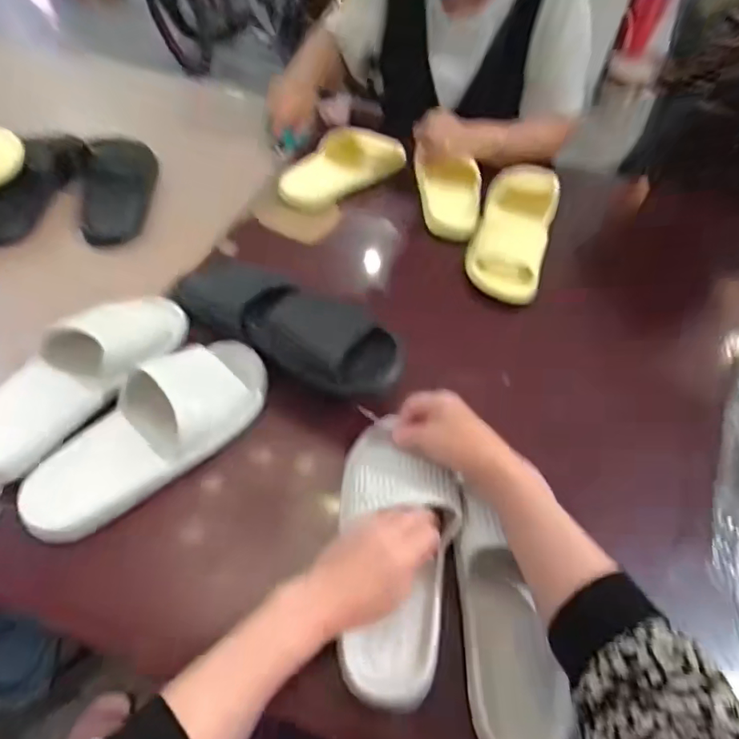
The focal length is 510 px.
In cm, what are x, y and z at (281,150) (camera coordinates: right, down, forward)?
(-16.3, -40.8, 94.4)

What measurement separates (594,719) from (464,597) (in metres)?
0.137

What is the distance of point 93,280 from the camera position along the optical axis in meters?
0.745

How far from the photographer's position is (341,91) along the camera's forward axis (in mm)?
1032

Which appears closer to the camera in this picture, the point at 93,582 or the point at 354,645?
the point at 354,645

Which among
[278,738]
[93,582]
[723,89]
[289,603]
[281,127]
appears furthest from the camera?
[281,127]

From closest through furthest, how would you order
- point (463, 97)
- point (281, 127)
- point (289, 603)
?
point (289, 603) < point (463, 97) < point (281, 127)

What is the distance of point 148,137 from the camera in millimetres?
1142

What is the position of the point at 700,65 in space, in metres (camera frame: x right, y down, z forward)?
(0.502, -0.462, 0.770)

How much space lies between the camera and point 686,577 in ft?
1.604

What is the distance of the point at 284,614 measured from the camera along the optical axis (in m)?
0.396

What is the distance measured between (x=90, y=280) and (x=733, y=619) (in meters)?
0.870

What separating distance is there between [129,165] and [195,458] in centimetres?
57.6

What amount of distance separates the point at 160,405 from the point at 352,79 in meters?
0.830

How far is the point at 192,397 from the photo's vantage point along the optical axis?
0.517 meters

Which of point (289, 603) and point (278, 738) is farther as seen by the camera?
point (278, 738)

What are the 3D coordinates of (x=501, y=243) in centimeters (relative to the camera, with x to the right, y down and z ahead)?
(19.0, -18.1, 72.9)

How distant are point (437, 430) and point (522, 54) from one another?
742 mm

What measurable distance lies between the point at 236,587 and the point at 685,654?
1.393ft

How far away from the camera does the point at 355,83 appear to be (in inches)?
40.49

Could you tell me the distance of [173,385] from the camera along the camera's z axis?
51.3 centimetres

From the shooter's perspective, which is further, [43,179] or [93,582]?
[43,179]

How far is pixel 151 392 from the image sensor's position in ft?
1.678
